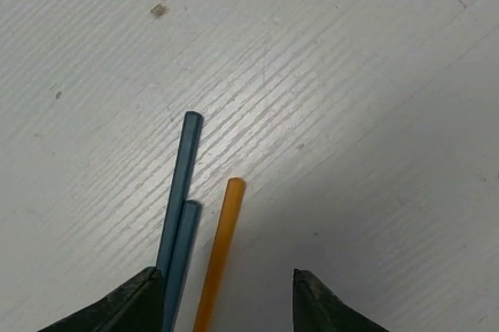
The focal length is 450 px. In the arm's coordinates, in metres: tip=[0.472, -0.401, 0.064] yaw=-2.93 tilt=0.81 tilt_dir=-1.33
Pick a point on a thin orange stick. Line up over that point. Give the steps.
Thin orange stick: at (234, 189)
Spot straight below the gripper: (234, 259)
Offset right in the picture ≈ 0.000 m
Offset up in the picture ≈ 0.031 m
Picture right, in the arm's axes = (cos(yaw), sin(yaw)) = (cos(-2.93), sin(-2.93)) = (-0.978, -0.210)
Picture up, in the arm's axes = (-sin(yaw), cos(yaw)) = (0.210, -0.978)
Move = offset right · picture right + offset up · picture up = 0.000 · (-0.978, -0.210) + 0.031 · (0.210, -0.978) = (0.007, -0.030) m
Target = tip + move = (0.472, -0.401) + (0.007, -0.030) = (0.479, -0.431) m
Distance to move = √(0.007² + (-0.030)²) = 0.031 m
Lined up already (within 0.02 m)? 0.031 ≥ 0.02, so no
